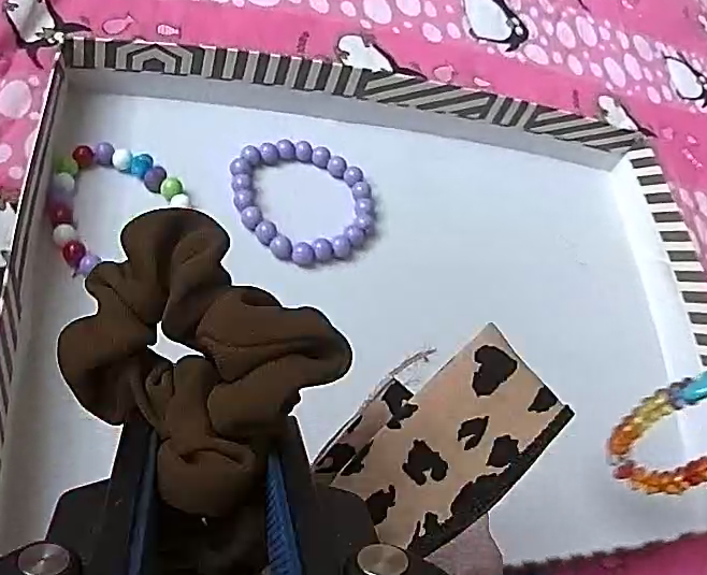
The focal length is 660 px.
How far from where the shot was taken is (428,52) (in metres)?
0.392

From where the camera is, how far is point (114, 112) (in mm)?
290

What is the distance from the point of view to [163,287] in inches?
4.63

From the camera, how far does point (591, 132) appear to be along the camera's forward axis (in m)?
0.362

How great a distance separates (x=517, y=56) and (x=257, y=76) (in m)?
0.207

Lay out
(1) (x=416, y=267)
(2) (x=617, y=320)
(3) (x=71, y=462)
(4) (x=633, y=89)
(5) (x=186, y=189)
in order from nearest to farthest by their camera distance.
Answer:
1. (3) (x=71, y=462)
2. (5) (x=186, y=189)
3. (1) (x=416, y=267)
4. (2) (x=617, y=320)
5. (4) (x=633, y=89)

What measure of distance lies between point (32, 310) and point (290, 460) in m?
0.164

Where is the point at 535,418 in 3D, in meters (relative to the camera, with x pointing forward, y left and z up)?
(0.129, -0.037, -0.026)

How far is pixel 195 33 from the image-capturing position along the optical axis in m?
0.338

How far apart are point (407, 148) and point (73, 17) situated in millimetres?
194

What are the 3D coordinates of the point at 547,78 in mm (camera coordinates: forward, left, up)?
(424, -137, 138)

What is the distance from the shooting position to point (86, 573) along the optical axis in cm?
7.1

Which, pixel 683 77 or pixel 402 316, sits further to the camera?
pixel 683 77

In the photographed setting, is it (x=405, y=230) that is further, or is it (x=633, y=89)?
(x=633, y=89)

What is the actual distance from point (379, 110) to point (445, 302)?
0.345ft

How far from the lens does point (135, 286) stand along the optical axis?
0.117 meters

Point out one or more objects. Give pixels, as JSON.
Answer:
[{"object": "multicolour bead bracelet", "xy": [63, 213]}, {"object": "purple bead bracelet", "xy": [307, 218]}, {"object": "rainbow bead bracelet", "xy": [683, 444]}]

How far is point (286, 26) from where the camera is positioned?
0.361 meters
